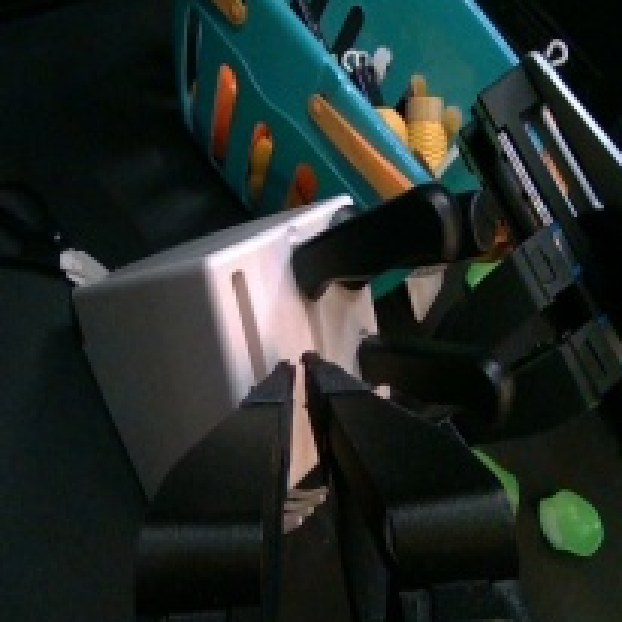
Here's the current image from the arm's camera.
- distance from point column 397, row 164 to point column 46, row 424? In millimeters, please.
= 190
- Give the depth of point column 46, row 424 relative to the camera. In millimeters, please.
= 223
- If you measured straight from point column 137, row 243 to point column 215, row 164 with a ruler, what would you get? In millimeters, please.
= 70
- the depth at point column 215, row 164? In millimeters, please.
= 320
